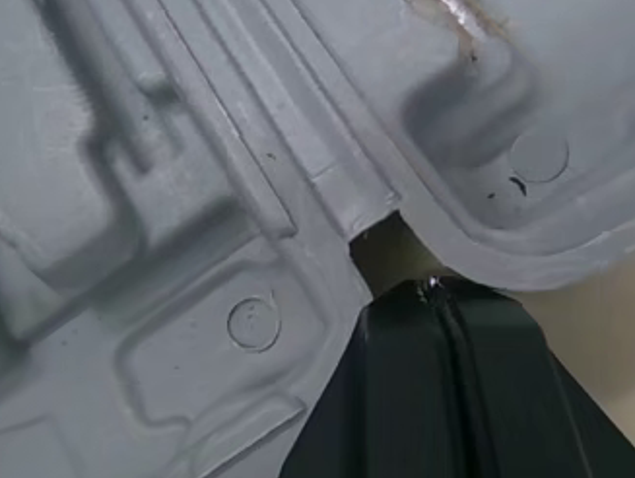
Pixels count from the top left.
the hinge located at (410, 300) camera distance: 0.09 meters.
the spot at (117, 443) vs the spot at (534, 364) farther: The spot at (117, 443).
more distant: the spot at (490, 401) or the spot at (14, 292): The spot at (14, 292).
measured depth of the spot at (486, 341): 0.08 meters.
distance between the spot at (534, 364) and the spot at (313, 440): 0.02 meters.
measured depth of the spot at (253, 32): 0.10 meters.
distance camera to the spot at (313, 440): 0.07 meters.
